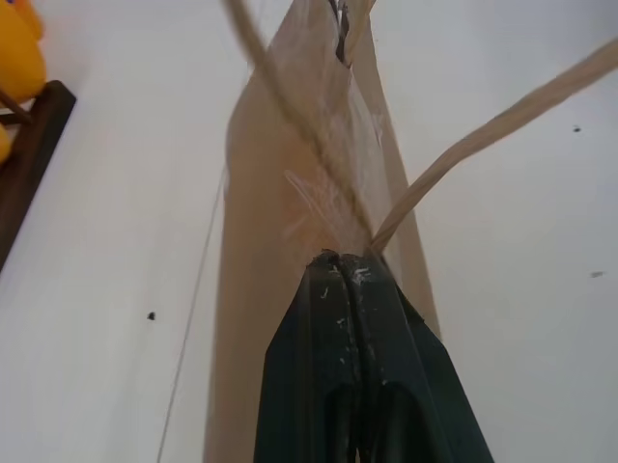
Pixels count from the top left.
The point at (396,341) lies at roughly 6.3 cm from the camera.
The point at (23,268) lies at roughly 27.4 cm from the camera.
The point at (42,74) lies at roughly 31.5 cm from the camera.
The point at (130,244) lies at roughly 26.2 cm from the camera.
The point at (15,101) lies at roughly 30.7 cm from the camera.
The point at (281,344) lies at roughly 6.7 cm from the camera.
